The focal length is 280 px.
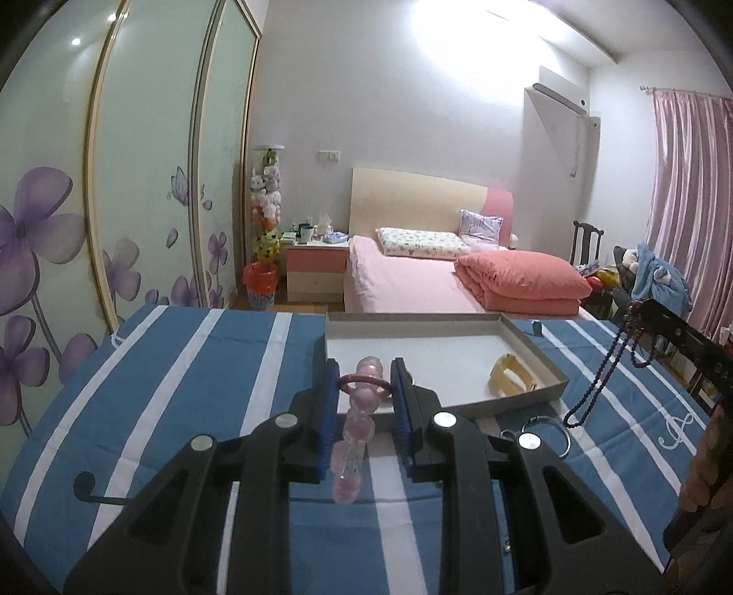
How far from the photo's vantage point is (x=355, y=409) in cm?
11.6

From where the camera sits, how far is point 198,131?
1.062 metres

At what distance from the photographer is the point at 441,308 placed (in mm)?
1264

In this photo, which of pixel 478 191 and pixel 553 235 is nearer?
pixel 478 191

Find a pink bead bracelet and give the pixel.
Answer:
(353, 440)

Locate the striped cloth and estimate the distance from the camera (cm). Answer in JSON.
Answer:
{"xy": [161, 375], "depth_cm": 29.4}

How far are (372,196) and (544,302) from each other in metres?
1.475

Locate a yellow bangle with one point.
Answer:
(508, 380)

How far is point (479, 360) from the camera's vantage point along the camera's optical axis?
40.4 cm

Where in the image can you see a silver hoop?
(544, 433)

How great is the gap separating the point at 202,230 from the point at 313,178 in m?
1.016

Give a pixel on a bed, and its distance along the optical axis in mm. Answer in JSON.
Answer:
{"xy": [412, 279], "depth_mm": 1526}

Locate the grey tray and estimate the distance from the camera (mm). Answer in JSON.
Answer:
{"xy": [532, 351], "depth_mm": 394}

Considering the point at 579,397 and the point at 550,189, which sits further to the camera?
the point at 550,189

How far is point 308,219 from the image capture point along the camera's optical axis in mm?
2180

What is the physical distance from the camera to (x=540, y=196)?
2296 millimetres

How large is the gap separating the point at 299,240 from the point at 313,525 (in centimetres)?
195.3

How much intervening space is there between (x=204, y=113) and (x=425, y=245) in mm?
1619

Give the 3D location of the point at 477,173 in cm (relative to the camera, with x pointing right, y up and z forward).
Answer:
(98.2, 109.9, 216.5)

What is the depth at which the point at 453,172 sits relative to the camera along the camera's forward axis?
2146 mm

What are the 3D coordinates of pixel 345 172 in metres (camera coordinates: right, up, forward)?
(-0.162, 0.997, 2.064)

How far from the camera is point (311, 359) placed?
1.245 ft

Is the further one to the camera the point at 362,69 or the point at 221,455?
the point at 362,69
